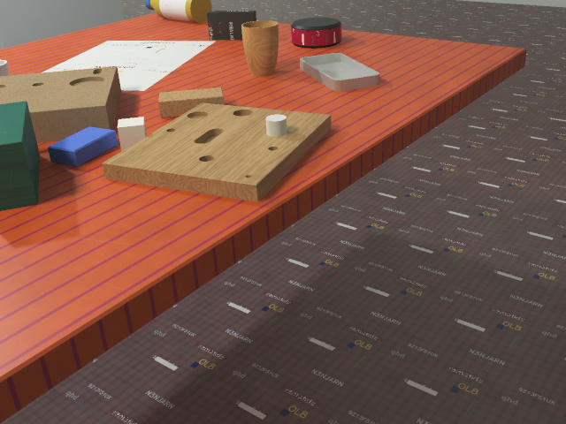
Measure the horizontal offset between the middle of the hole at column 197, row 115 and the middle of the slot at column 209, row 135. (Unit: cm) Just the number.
7.2

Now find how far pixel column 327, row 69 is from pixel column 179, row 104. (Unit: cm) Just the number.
25.4

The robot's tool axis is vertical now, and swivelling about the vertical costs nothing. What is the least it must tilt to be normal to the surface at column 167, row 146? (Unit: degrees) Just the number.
0

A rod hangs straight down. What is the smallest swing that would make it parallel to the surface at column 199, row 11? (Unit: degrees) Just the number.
0

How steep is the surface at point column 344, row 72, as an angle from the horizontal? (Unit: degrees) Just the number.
0

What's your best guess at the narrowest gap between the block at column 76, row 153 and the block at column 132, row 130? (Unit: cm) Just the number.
0.4

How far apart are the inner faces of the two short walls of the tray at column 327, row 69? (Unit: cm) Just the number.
13.1

